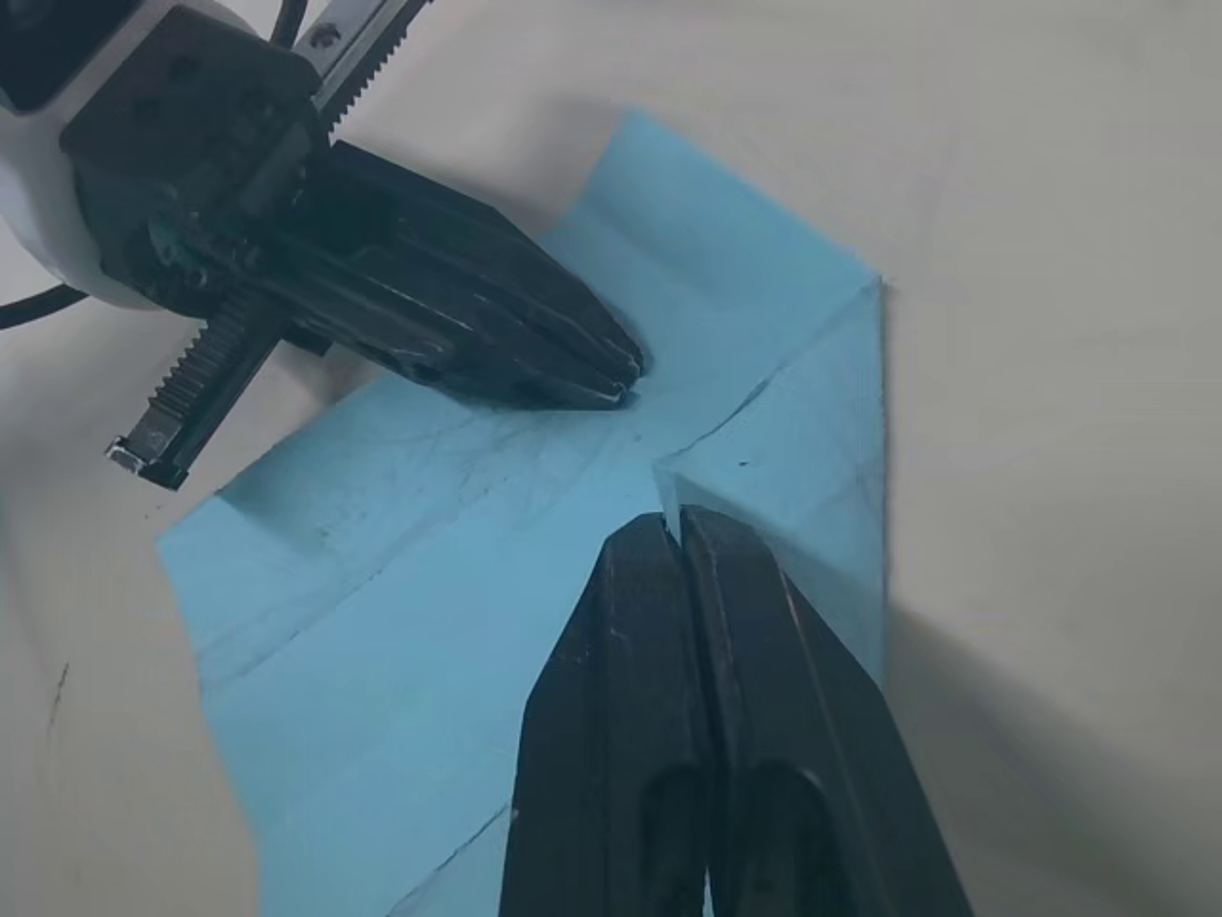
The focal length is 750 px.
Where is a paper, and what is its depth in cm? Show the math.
Location: (379, 583)
Opposite edges: (258, 843), (878, 284)
Apparent size = √((878 − 258)² + (843 − 284)²) = 835 px
True size ≈ 14.0 cm
Depth = focal length × true size ÷ apparent size = 750 × 14.0 ÷ 835 = 12.6 cm
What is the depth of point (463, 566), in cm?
13.2
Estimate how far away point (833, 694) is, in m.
0.064
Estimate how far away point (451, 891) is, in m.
0.108
